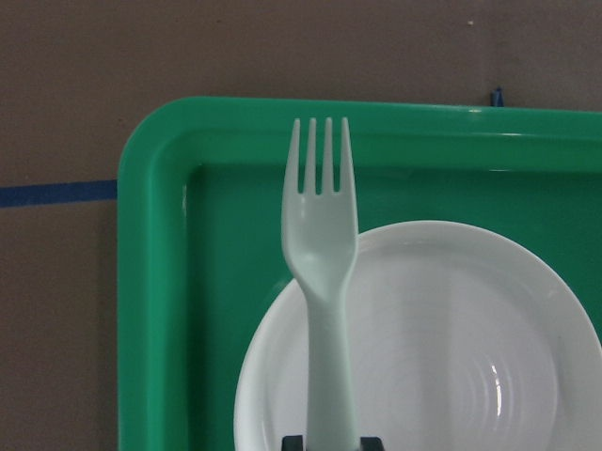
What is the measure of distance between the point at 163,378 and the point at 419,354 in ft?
0.414

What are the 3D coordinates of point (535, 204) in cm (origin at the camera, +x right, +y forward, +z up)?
(12.7, 23.8, 1.3)

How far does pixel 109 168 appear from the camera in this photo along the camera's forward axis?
21.5cm

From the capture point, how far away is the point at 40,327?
0.211m

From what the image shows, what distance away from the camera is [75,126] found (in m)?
0.214

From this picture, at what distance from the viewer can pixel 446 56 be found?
23.6 centimetres

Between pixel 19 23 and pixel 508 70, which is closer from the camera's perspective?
pixel 19 23

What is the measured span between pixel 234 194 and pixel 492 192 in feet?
0.449

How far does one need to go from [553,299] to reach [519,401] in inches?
2.26

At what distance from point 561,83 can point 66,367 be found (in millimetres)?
301

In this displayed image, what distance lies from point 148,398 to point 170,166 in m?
0.101

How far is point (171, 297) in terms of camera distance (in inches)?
8.10

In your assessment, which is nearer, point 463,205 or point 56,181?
point 56,181

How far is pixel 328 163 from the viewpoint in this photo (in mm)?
173

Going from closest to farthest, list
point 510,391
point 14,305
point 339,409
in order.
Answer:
point 339,409
point 14,305
point 510,391

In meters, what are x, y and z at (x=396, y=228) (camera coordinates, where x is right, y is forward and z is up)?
(0.046, 0.213, 0.000)

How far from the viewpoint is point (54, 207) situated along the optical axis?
0.212 m

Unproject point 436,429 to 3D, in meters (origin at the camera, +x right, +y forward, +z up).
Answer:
(0.070, 0.225, -0.104)

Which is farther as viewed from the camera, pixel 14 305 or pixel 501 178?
pixel 501 178

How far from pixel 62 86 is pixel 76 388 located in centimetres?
14.8

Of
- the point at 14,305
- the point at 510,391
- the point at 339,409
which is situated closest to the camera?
the point at 339,409

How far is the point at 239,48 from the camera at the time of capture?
224 millimetres

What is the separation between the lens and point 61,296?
0.212m
